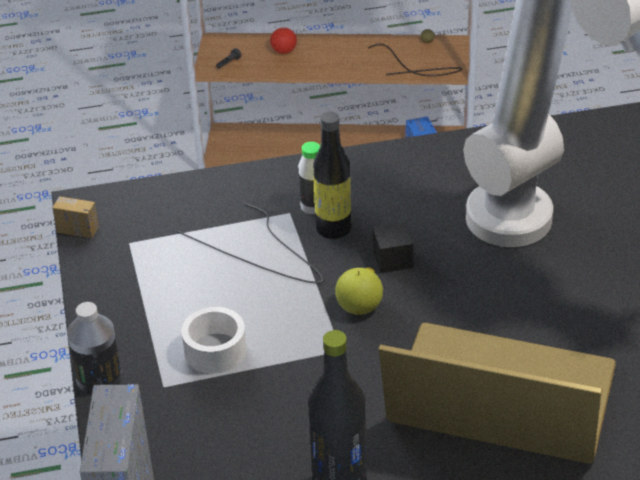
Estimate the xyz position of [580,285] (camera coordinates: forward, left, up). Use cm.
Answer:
(238.2, -41.8, -7.3)

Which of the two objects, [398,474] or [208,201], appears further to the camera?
[208,201]

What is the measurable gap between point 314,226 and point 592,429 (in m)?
0.677

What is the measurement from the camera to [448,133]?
8.838 ft

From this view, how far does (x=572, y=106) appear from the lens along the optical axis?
167.67 inches

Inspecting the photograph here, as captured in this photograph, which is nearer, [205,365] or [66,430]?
[205,365]

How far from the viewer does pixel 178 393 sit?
7.325 feet

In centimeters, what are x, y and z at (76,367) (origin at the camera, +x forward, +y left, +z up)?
(221.3, 36.3, -19.0)

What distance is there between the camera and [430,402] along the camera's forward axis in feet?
6.878

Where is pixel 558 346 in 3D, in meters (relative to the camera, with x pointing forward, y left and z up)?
(2.281, -0.366, -0.164)

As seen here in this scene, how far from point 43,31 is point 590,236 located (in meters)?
2.618

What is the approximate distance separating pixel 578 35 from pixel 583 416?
2.701m

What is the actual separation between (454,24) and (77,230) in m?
2.343

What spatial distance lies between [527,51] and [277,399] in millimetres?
638

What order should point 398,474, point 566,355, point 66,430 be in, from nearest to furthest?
point 398,474 → point 566,355 → point 66,430

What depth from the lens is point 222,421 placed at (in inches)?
86.13

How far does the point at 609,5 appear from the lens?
6.440 ft

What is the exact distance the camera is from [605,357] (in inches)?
88.35

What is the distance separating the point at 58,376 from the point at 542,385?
5.904ft

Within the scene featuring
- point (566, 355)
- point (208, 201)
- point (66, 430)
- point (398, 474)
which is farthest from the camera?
point (66, 430)

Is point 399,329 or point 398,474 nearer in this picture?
point 398,474

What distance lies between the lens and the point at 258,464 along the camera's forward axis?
2.124 meters

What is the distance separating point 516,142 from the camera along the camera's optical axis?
2.339m
